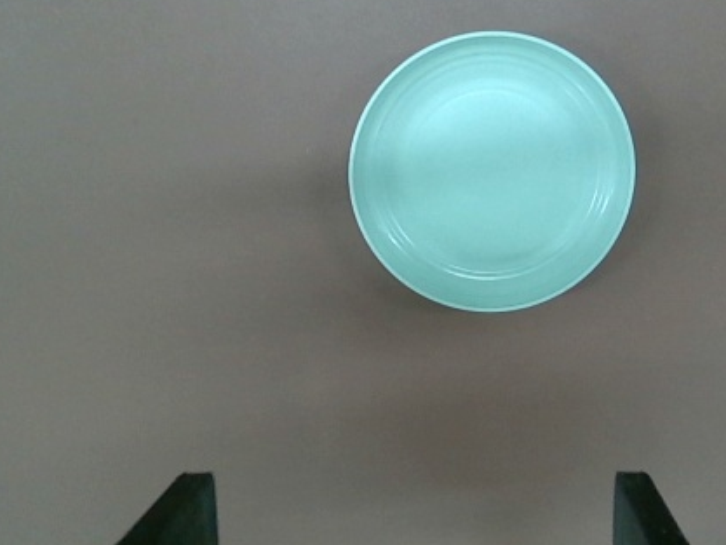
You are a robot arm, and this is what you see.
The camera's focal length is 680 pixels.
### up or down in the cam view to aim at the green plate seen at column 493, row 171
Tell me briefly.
Should be up.

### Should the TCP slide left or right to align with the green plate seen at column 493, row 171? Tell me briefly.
I'd say right.

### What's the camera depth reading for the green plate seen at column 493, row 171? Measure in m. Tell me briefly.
I'd estimate 0.486m.

